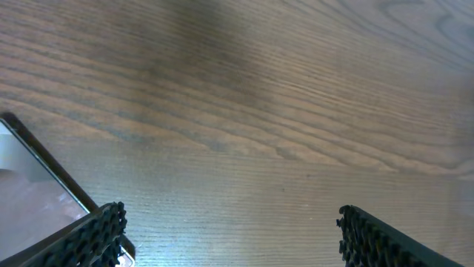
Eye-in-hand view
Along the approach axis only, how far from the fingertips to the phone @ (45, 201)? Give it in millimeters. The phone @ (45, 201) is 78 mm ahead.
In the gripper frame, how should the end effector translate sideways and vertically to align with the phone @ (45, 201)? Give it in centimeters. Go 15.6 cm left and 6.1 cm down.
